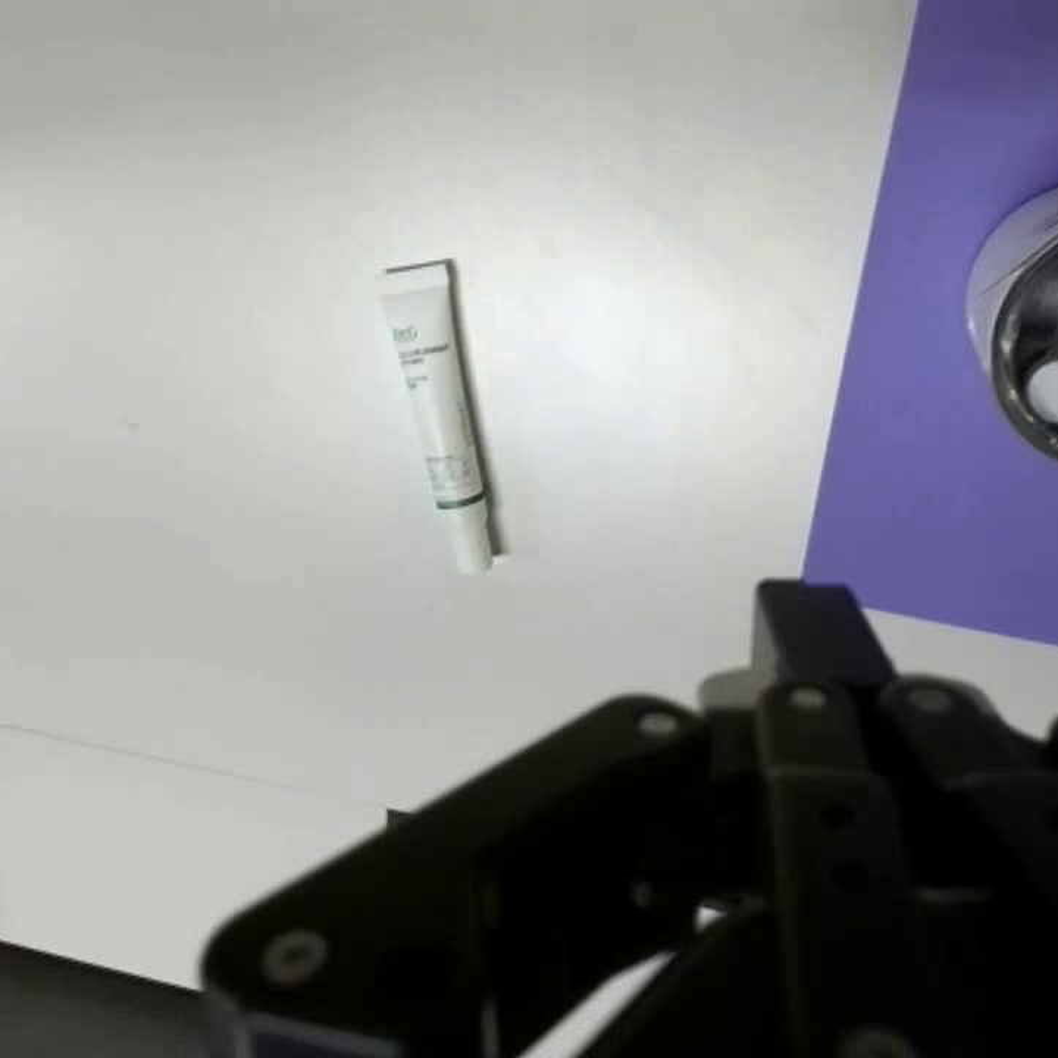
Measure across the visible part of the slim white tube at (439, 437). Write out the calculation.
Real size: about 14.3 cm
Edge pixels: (413, 266), (461, 572)
Apparent size = sqrt((461 - 413)^2 + (572 - 266)^2) = 310 px
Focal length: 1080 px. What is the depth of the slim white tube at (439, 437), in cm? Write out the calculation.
Distance from the camera = focal length * real size / apparent size = 1080 * 14.3 / 310 = 49.8 cm
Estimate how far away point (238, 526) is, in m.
0.559
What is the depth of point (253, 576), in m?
0.569
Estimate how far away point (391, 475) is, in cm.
52.8
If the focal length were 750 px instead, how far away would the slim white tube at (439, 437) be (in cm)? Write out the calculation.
Distance from the camera = focal length * real size / apparent size = 750 * 14.3 / 310 = 34.6 cm
